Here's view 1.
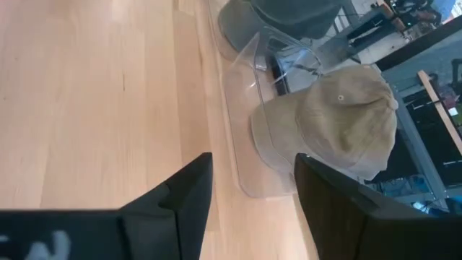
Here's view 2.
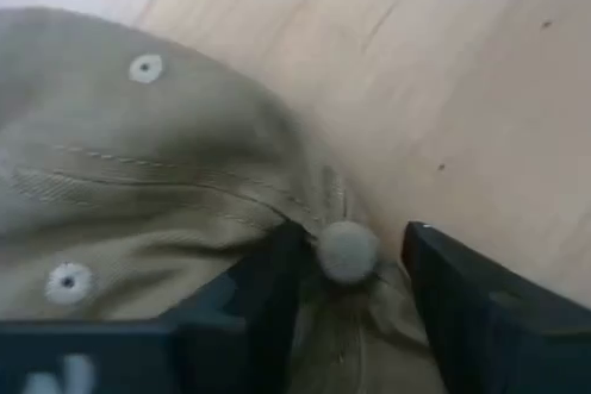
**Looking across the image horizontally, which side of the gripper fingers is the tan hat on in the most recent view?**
left

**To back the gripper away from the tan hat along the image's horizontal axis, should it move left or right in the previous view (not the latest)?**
left

